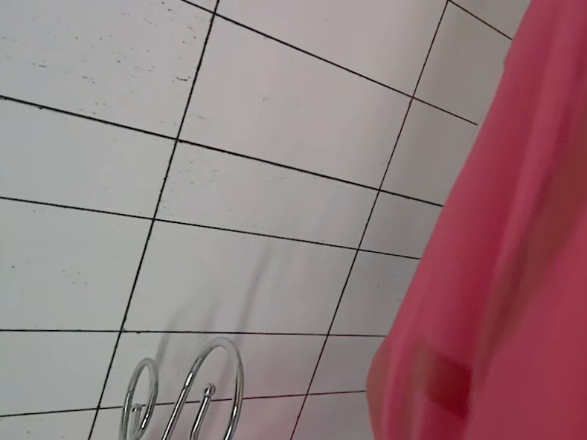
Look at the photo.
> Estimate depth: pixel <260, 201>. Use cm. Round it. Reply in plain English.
In camera coordinates, pixel <260, 201> has a depth of 36 cm.
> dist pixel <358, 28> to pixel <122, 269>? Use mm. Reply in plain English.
Straight-line distance, pixel <358, 28> to pixel <122, 269>: 208 mm.
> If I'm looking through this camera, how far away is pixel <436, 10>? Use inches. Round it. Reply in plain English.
The distance from the camera to pixel <436, 10> is 14 in.
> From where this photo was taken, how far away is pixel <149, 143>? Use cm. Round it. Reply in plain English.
Along the camera's viewing axis, pixel <149, 143> is 32 cm out.
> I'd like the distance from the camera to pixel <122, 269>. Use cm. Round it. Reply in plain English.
The distance between the lens and pixel <122, 269> is 34 cm.
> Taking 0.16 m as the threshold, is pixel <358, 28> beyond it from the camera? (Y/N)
Y
